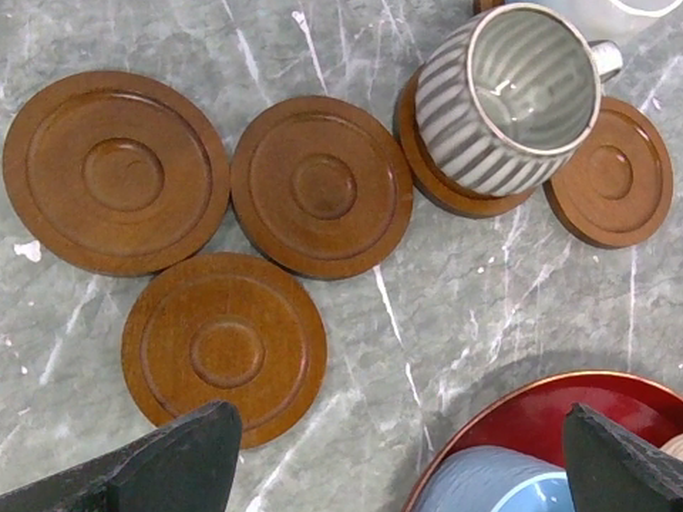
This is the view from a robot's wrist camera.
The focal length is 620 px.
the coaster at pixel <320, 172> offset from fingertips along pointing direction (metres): 0.23
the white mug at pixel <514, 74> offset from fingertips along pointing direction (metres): 0.28
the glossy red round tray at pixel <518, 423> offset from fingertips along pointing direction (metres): 0.13
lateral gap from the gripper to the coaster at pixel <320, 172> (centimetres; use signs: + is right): -6
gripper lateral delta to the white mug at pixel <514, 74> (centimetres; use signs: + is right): 6
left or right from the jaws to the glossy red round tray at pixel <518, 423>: right
